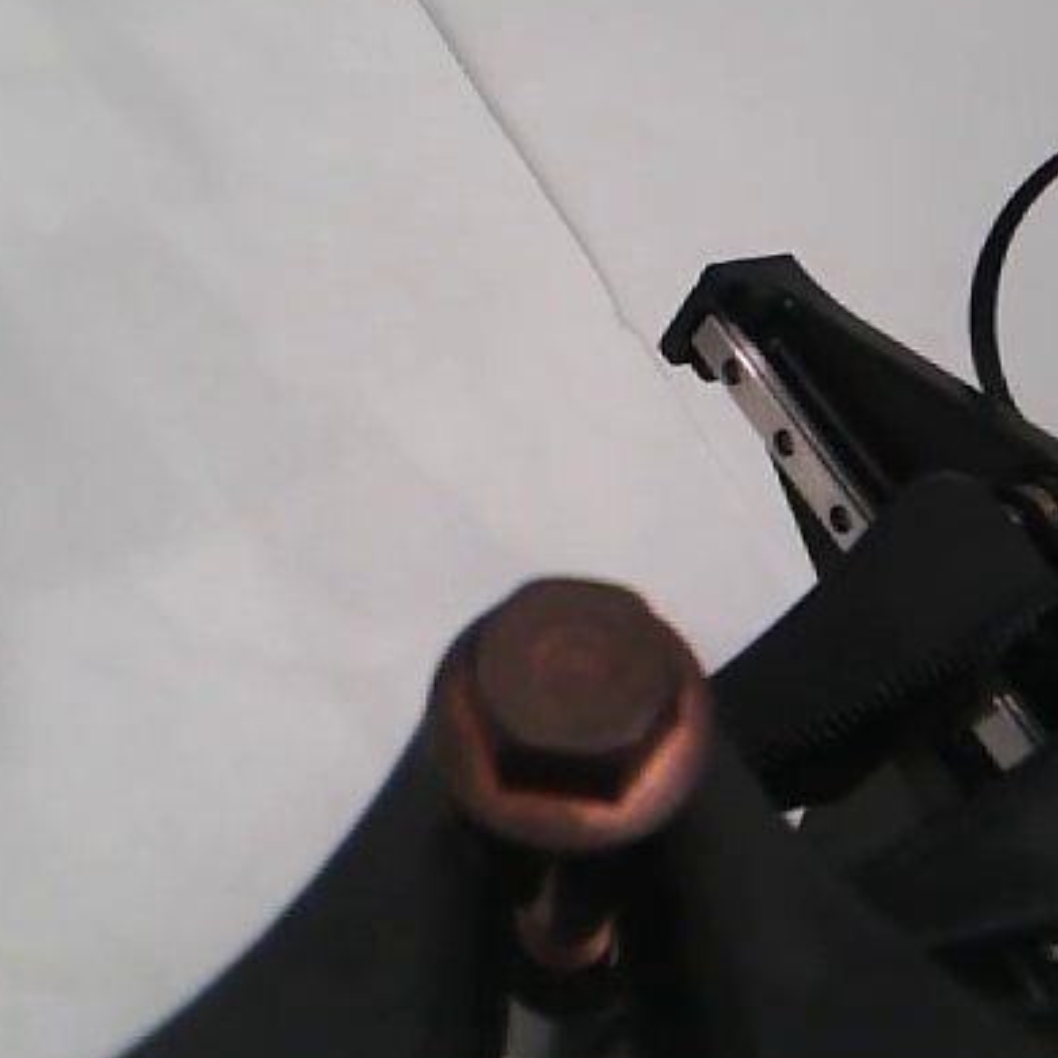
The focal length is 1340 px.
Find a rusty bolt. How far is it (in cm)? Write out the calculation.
Position in the image: (573, 709)
Edge pixels: (474, 816), (666, 624)
Size in pixels = √((666 - 474)² + (816 - 624)²) = 272 px
Physical size ≈ 1.7 cm
Depth = focal length × physical size / size in pixels = 1340 × 1.7 / 272 = 8.4 cm
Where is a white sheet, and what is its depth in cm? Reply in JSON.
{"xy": [150, 356], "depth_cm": 53.6}
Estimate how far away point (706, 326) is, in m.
0.237
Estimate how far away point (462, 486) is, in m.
0.637
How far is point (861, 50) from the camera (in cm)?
71.1
